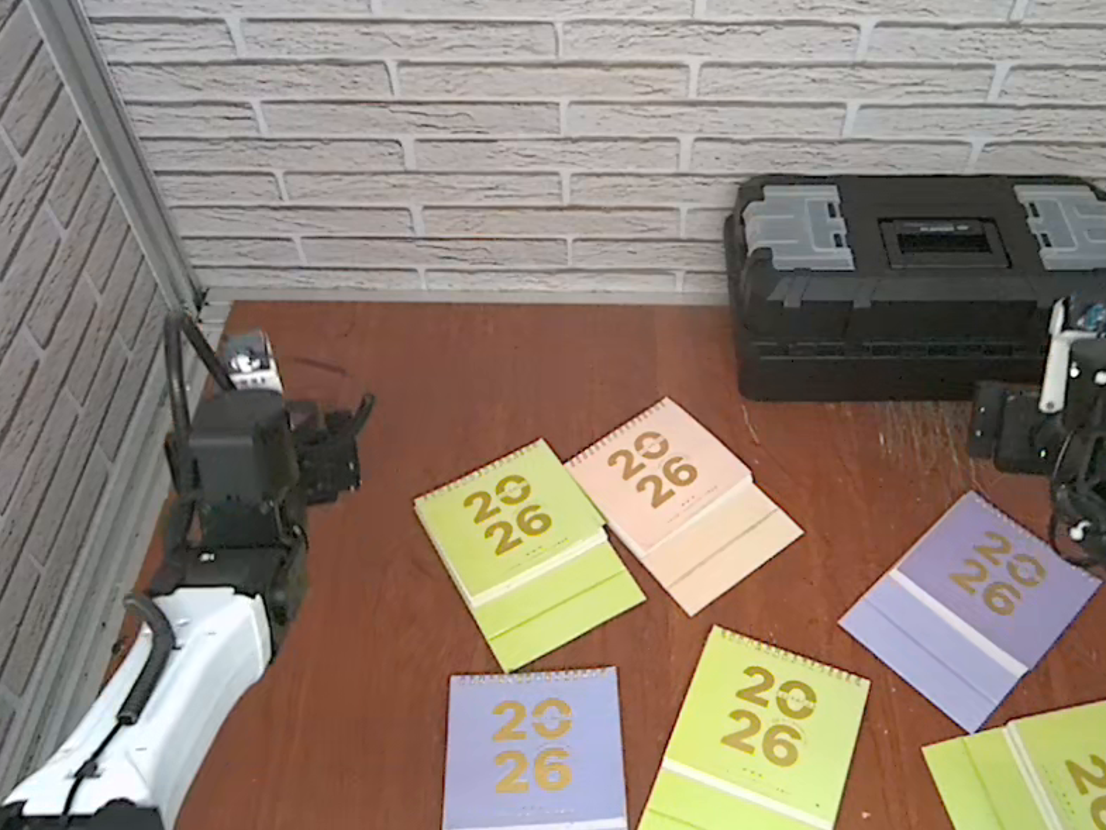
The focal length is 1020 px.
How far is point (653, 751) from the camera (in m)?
0.885
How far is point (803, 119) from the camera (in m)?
1.096
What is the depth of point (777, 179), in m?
1.133
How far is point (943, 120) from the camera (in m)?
1.098
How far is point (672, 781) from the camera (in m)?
0.869
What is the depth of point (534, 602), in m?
0.984
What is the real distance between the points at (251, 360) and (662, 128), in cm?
54.8
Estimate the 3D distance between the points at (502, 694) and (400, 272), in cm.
56.6
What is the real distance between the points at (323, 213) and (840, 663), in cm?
75.3
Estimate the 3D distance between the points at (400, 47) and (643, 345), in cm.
41.7
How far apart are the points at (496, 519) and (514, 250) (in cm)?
36.1
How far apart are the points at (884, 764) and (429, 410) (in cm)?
59.4
